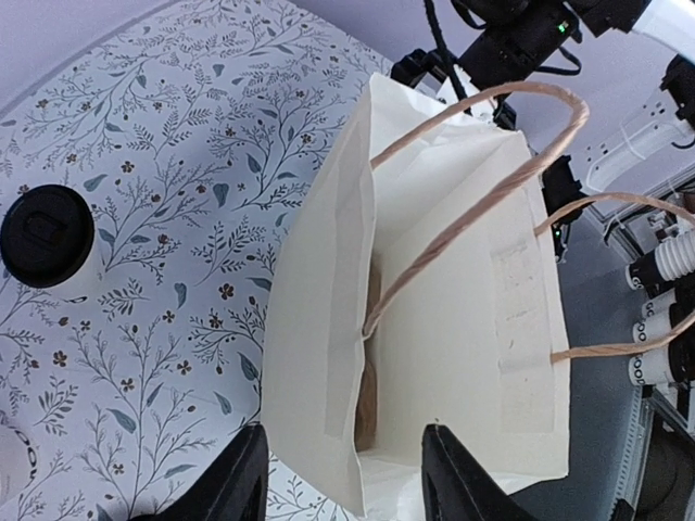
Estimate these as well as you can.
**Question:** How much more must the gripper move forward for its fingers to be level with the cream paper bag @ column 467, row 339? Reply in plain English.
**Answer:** The axial distance from the jaws to the cream paper bag @ column 467, row 339 is 0.126 m.

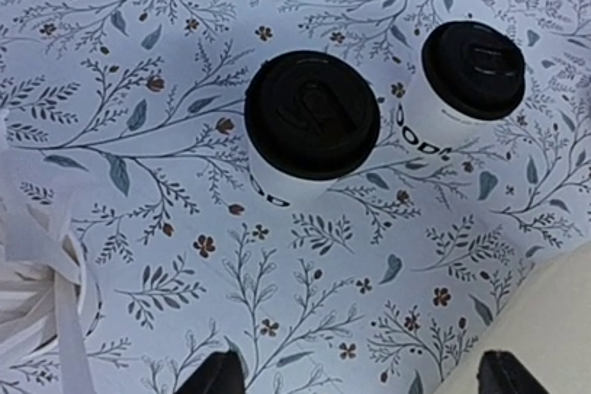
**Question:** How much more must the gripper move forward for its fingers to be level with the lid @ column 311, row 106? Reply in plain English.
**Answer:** The axial distance from the jaws to the lid @ column 311, row 106 is 0.215 m.

